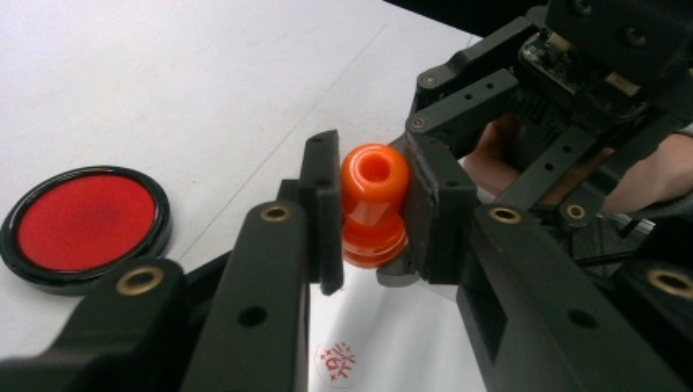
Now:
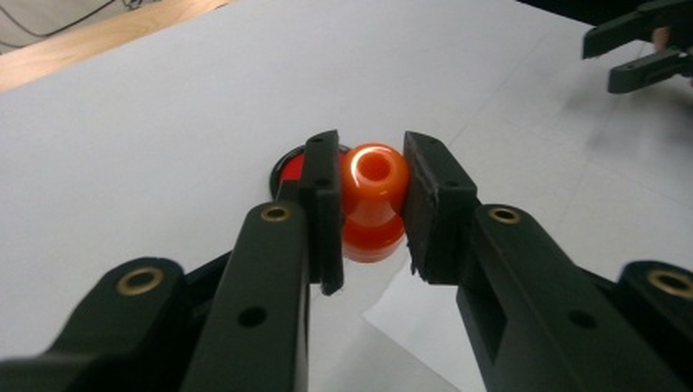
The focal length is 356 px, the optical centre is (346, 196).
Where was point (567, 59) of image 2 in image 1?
[405, 50]
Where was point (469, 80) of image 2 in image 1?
[303, 75]
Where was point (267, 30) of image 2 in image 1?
[42, 16]
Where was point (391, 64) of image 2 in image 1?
[212, 59]
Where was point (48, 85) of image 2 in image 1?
out of view
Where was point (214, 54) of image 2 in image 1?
out of view
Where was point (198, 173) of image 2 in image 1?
out of view
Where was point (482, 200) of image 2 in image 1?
hidden
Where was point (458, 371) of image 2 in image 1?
out of view
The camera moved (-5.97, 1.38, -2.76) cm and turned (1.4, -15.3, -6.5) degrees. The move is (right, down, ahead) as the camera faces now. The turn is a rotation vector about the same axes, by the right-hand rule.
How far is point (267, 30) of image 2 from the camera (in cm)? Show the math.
In image 1: (42, 16)
Lens distortion: small
Without the rotation = (42, 16) rotated by (-1.4, 15.3, 6.5) degrees = (198, 30)
Parallax in x = 198 - 267 = -69 px
Pixels from centre = 198 - 346 = -148 px
Depth = (focal length * move right - pixels from centre * move ahead) / parallax = (356 * (-5.97) - (-148) * (-2.76)) / (-69) = (-2125.32 - 408.48) / (-69) = -2533.8 / (-69) = 36.7 cm
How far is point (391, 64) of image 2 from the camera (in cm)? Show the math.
In image 1: (212, 59)
Lens distortion: small
Without the rotation = (212, 59) rotated by (-1.4, 15.3, 6.5) degrees = (328, 68)
Parallax in x = 328 - 391 = -63 px
Pixels from centre = 328 - 346 = -18 px
Depth = (focal length * move right - pixels from centre * move ahead) / parallax = (356 * (-5.97) - (-18) * (-2.76)) / (-63) = (-2125.32 - 49.68) / (-63) = -2175 / (-63) = 34.5 cm
